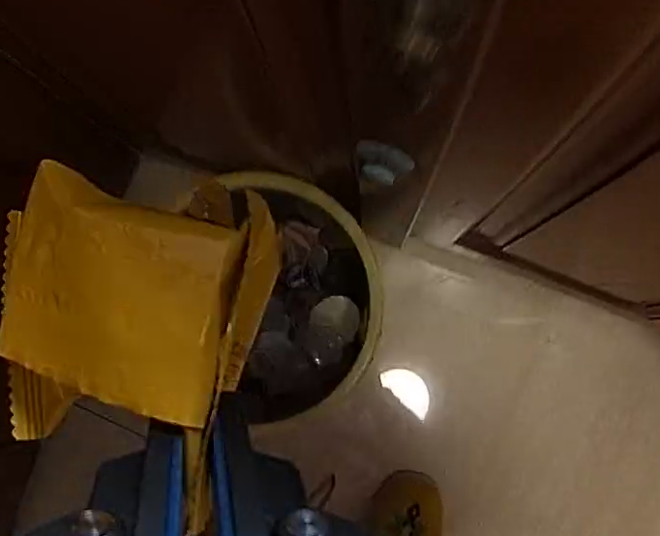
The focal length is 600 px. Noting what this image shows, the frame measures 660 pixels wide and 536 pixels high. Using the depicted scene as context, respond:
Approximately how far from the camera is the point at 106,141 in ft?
2.18

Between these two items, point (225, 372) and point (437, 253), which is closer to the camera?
point (225, 372)

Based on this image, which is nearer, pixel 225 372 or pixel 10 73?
pixel 225 372

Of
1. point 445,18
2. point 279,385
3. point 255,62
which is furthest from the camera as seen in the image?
point 279,385

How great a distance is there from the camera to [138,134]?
633mm

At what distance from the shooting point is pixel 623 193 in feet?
1.03

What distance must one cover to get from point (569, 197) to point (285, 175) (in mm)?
272

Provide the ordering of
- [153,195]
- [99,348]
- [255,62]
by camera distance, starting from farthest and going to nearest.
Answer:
[153,195] > [255,62] > [99,348]

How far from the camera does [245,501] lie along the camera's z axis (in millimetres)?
87

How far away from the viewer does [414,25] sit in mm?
192

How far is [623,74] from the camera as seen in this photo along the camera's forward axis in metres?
0.18

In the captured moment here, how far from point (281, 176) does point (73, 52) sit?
227 mm

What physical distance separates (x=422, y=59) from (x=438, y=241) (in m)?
0.47

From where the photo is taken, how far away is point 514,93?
22.7cm

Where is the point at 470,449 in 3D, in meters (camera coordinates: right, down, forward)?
(0.186, 0.226, 0.716)

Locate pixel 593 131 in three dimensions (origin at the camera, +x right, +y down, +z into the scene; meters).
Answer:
(0.127, -0.062, 0.256)

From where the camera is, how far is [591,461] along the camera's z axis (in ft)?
2.32

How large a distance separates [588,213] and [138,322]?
1.134ft

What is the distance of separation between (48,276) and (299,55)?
7.44 inches

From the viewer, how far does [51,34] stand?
1.146 ft

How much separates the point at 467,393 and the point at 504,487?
0.14 meters

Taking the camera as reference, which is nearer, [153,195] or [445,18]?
[445,18]

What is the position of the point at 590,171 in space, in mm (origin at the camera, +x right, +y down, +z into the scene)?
(148, -51, 306)
